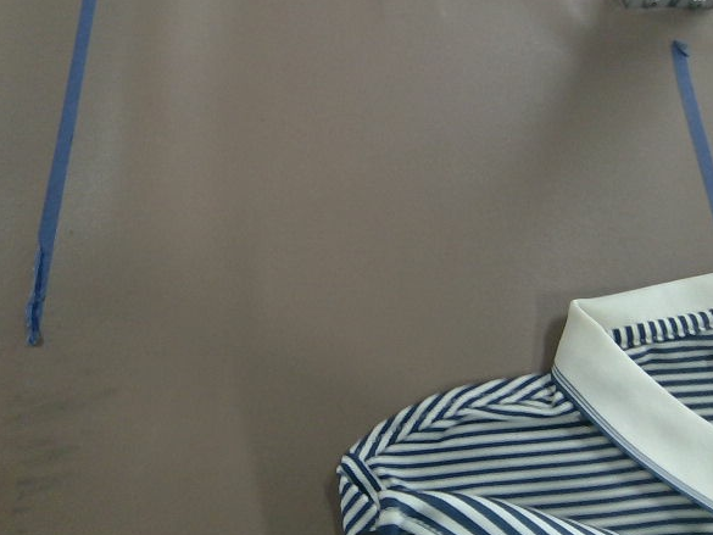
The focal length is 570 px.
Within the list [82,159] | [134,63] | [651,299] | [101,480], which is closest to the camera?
[101,480]

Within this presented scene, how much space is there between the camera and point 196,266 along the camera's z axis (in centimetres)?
31.9

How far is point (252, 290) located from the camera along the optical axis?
0.316 m

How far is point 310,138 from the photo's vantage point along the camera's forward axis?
35.1 cm

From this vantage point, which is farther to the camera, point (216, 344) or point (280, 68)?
point (280, 68)

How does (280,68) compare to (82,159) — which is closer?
(82,159)

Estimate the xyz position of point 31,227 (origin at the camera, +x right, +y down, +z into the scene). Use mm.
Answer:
(-188, -23, 324)

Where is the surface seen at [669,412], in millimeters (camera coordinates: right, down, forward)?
(159, 74, 291)

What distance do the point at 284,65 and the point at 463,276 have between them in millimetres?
180

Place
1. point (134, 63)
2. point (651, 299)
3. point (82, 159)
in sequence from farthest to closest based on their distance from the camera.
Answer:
point (134, 63), point (82, 159), point (651, 299)

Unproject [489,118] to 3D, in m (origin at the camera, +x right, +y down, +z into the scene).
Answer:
(0.084, -0.094, 0.360)

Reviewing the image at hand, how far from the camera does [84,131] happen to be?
0.346 metres

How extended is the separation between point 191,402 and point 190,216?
107 mm

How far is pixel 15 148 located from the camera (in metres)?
0.341

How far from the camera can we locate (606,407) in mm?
291

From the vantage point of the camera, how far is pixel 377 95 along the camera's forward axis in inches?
14.28

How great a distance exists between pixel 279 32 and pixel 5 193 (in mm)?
199

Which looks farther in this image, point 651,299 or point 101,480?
point 651,299

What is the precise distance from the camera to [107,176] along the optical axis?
0.336 meters

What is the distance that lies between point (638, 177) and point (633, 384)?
0.133 metres

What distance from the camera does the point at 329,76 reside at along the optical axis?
1.203 feet

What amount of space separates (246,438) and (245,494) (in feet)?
0.087

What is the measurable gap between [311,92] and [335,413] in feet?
0.659
